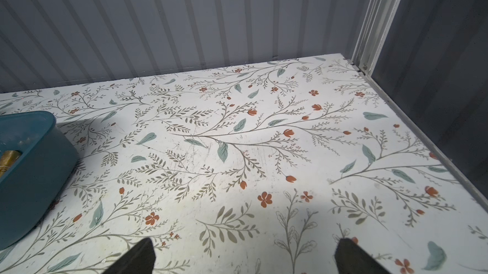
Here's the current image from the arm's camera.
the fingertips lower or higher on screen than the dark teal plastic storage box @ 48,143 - lower
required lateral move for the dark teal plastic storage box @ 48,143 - left
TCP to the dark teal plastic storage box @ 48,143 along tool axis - 14 cm
